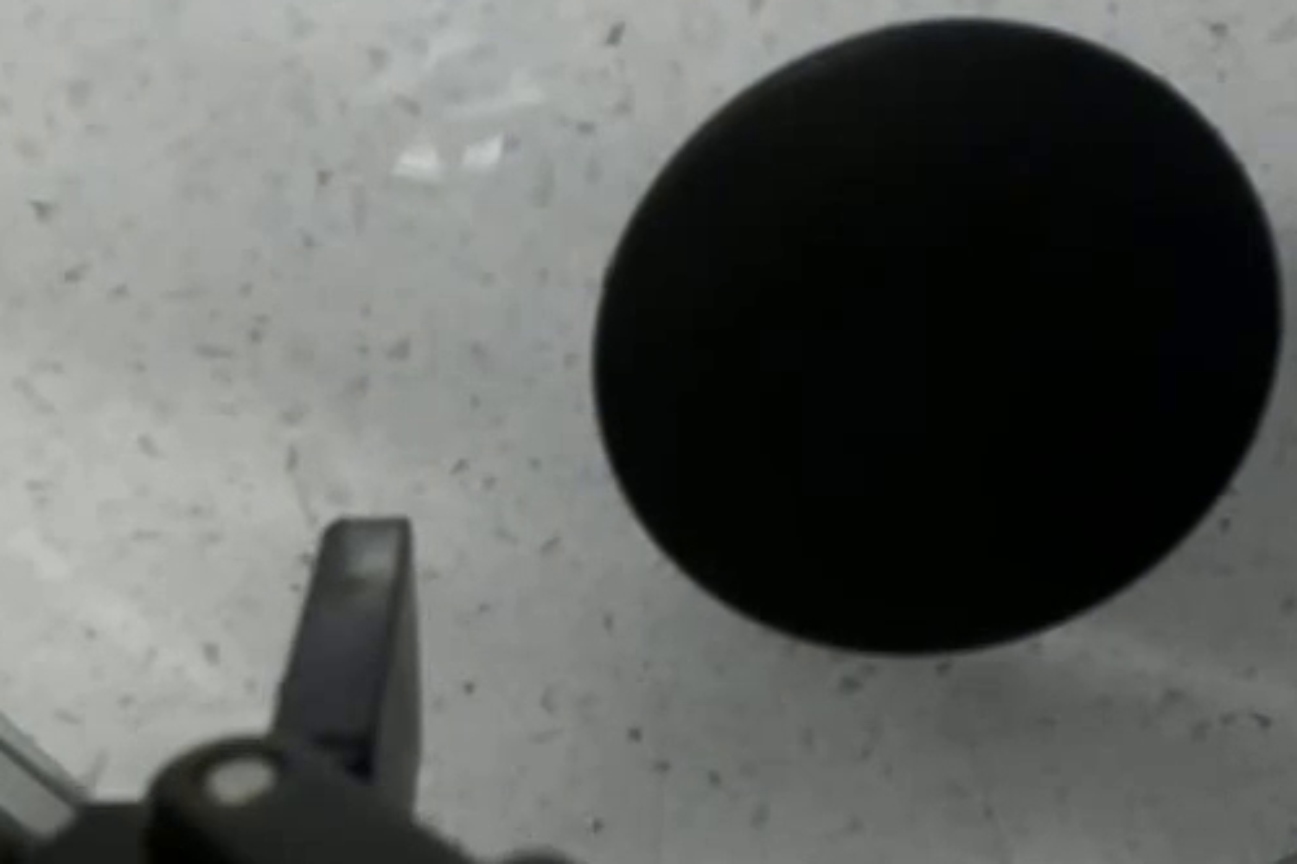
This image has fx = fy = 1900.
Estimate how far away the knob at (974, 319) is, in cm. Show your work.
Physical size ≈ 5.9 cm
Opposite edges: (623, 495), (1249, 182)
Size in the image = √((1249 − 623)² + (495 − 182)²) = 700 px
Distance = focal length × physical size ÷ size in the image = 1900 × 5.9 ÷ 700 = 16.0 cm
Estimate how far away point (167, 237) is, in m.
0.225
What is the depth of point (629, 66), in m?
0.219
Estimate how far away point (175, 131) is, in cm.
22.0
